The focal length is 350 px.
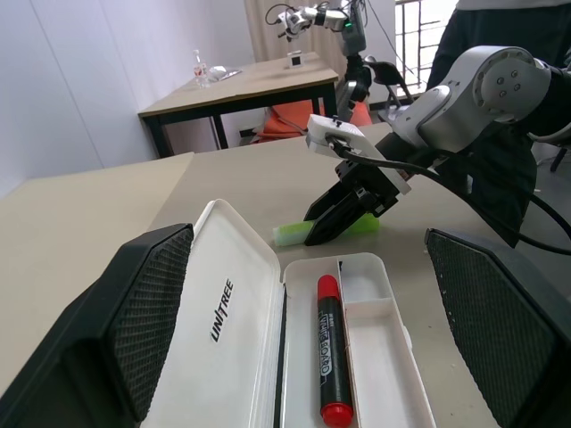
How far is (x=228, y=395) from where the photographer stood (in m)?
0.185

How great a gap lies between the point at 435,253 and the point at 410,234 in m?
0.274

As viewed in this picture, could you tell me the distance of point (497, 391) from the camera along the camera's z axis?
0.226 feet

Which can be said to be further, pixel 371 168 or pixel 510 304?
pixel 371 168

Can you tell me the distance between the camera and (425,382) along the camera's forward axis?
217 mm

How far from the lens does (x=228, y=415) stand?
0.177m

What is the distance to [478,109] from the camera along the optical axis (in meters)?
0.290

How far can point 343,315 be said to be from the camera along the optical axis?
259 mm

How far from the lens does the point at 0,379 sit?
28.2cm

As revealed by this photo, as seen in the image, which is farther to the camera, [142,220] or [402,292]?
[142,220]

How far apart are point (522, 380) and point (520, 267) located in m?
0.021

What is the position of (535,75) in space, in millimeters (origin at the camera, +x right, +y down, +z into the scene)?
(197, -111, 273)

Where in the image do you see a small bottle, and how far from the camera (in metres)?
(199, 69), 1.497 metres

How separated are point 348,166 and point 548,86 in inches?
6.78

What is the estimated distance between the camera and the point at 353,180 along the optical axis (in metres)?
0.336

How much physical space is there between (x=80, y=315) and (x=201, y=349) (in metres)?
0.137

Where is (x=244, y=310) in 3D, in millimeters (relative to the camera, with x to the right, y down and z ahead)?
(-28, 64, 235)
